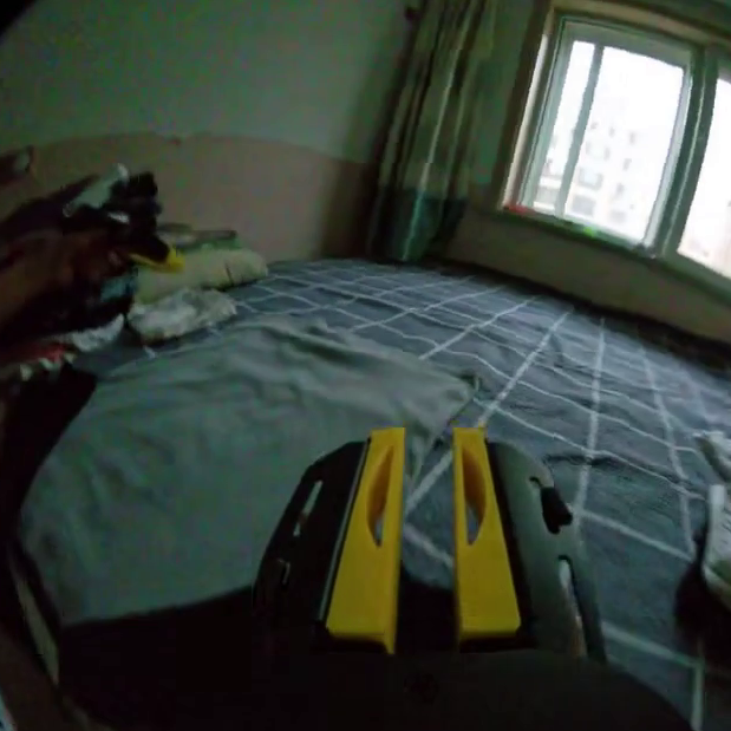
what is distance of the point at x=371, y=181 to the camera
The point at x=371, y=181 sits about 2.50 meters away.
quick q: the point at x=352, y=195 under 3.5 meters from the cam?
yep
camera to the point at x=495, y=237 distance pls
It's about 2.34 meters away.
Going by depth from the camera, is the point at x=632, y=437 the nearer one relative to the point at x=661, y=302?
yep
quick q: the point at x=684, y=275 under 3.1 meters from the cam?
yep
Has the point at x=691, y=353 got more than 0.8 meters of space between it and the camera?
yep
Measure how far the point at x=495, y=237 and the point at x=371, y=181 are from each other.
1.07 meters
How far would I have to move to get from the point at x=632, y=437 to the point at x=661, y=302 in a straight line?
That's roughly 1.84 meters.
